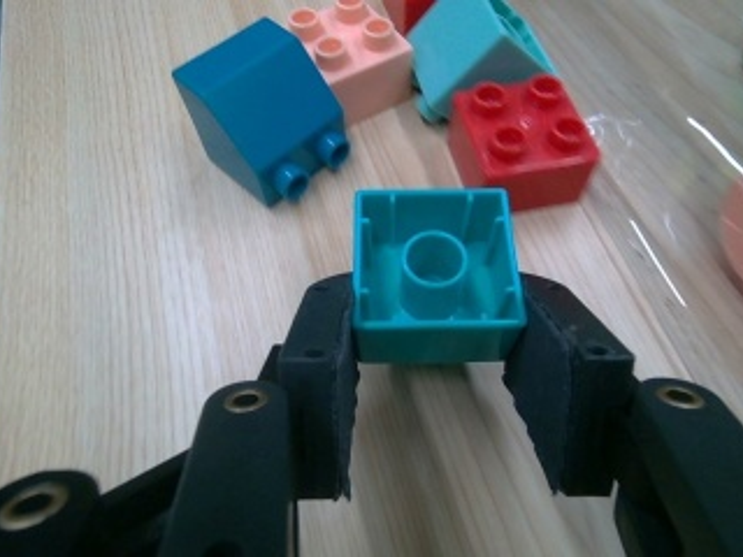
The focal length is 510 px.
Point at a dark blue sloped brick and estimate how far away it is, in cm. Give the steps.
Position in the image: (263, 107)
Opposite edges: (223, 43), (305, 183)
Apparent span = sqrt((305 - 223)**2 + (183 - 43)**2) = 162 px
Real span ~ 4.1 cm
Depth = focal length * real span / apparent span = 510 * 4.1 / 162 = 12.9 cm
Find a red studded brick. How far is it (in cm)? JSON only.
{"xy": [525, 138], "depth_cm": 12.8}
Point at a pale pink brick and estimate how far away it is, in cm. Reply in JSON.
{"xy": [354, 54], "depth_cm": 14.7}
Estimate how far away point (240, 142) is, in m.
0.128
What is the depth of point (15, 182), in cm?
15.0
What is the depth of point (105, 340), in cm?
12.6
